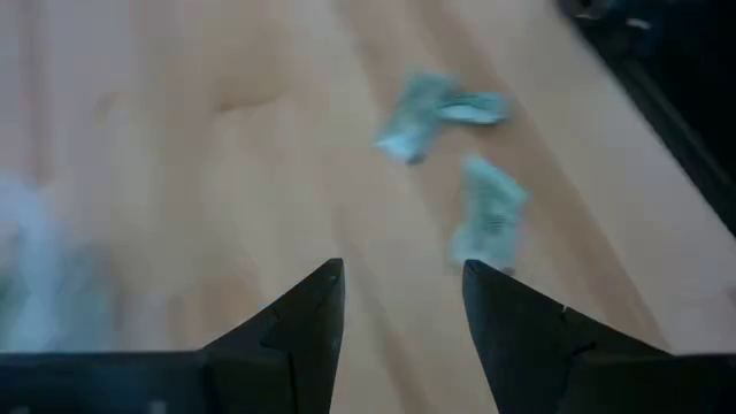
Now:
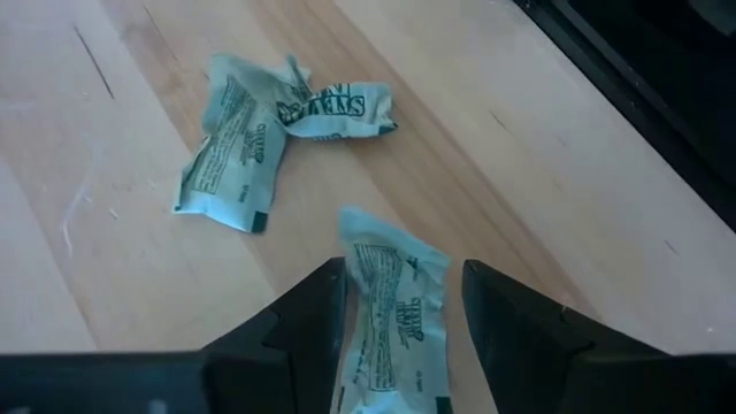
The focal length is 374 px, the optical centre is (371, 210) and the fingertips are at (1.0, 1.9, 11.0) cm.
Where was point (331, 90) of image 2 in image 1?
[470, 94]
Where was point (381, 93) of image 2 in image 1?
[500, 100]
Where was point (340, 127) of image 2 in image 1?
[471, 115]
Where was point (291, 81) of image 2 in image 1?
[448, 85]
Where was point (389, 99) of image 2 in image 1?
[505, 104]
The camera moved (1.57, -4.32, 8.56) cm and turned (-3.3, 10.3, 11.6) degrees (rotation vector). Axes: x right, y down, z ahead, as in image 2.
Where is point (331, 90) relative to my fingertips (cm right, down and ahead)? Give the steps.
Same point in image 1: (470, 94)
Lens distortion: small
Corrected for the turn = (470, 94) rotated by (3.3, -10.3, -11.6) degrees = (375, 62)
Shift in x = 375 - 331 = 44 px
Pixels from centre = 375 - 371 = 4 px
Depth = (focal length · move right - pixels from centre · move ahead) / shift = (374 · 1.57 - 4 · 8.56) / 44 = (587.18 - 34.24) / 44 = 552.94 / 44 = 12.6 cm
Right of the camera = (x - centre x) · depth / focal length = (331 - 371) · 12.6 / 374 = -1.3 cm
Down from the camera = (y - centre y) · depth / focal length = (90 - 210) · 12.6 / 374 = -4.0 cm
From the fingertips = (right, down, depth) - fingertips = (-1.3, -4.0, 12.6) - (1.0, 1.9, 11.0) = (-2.3, -5.9, 1.6) cm
Between the fingers? no
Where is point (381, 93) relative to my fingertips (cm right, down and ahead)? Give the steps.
Same point in image 1: (500, 100)
Lens distortion: small
Corrected for the turn = (500, 100) rotated by (3.3, -10.3, -11.6) degrees = (405, 64)
Shift in y = 64 - 93 = -29 px
Pixels from centre = 64 - 210 = -146 px
Depth = (focal length · move down - pixels from centre · move ahead) / shift = (374 · (-4.32) - (-146) · 8.56) / (-29) = (-1615.68 - (-1249.76)) / (-29) = -365.92 / (-29) = 12.6 cm
Right of the camera = (x - centre x) · depth / focal length = (381 - 371) · 12.6 / 374 = 0.3 cm
Down from the camera = (y - centre y) · depth / focal length = (93 - 210) · 12.6 / 374 = -3.9 cm
From the fingertips = (right, down, depth) - fingertips = (0.3, -3.9, 12.6) - (1.0, 1.9, 11.0) = (-0.7, -5.8, 1.6) cm
Between the fingers? no
